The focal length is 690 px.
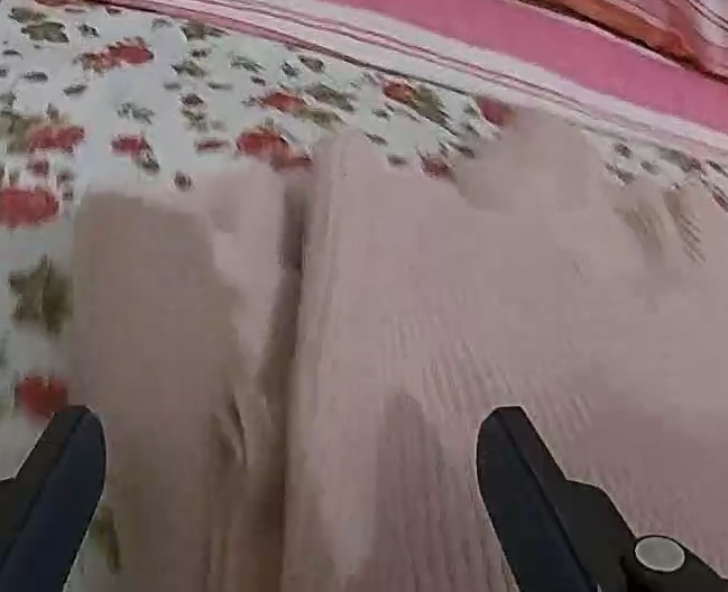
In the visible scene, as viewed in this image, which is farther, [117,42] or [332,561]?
[117,42]

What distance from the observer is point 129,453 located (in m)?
0.134

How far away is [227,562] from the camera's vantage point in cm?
11.7

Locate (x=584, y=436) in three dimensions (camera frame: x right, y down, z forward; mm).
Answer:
(58, 37, 171)

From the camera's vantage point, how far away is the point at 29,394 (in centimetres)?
14.8

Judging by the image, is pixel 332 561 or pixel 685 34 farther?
pixel 685 34

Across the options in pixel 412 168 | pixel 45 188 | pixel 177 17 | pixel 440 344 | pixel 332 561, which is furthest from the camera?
pixel 177 17

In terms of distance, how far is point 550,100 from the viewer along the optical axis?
358 millimetres

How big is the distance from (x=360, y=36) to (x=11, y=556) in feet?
1.014

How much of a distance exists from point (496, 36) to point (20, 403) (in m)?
0.322

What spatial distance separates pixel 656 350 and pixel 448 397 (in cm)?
9.2

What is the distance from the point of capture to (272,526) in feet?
0.398

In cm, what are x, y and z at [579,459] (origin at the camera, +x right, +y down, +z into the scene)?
(5.5, 4.2, 16.7)

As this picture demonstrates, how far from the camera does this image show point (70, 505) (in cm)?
9.1

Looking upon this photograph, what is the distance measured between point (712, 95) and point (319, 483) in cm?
41.8

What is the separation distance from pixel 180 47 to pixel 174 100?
0.048m

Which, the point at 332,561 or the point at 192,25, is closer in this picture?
the point at 332,561

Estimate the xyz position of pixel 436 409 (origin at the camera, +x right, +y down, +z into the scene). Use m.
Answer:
(0.017, 0.026, 0.156)

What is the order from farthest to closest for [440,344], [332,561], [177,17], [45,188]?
[177,17], [45,188], [440,344], [332,561]

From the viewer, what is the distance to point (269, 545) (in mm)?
119

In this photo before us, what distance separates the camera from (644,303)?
0.758 ft

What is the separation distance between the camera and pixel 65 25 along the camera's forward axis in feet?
0.892

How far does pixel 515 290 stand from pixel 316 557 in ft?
0.381
